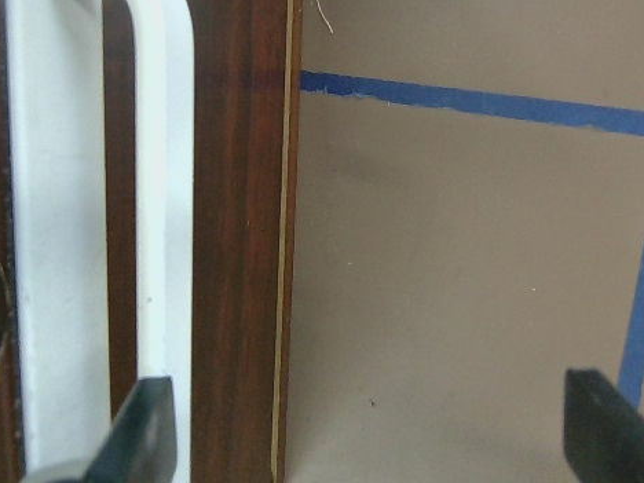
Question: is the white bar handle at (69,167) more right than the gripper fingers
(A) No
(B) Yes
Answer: (A)

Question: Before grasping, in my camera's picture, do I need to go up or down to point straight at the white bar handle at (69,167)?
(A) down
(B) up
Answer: (B)

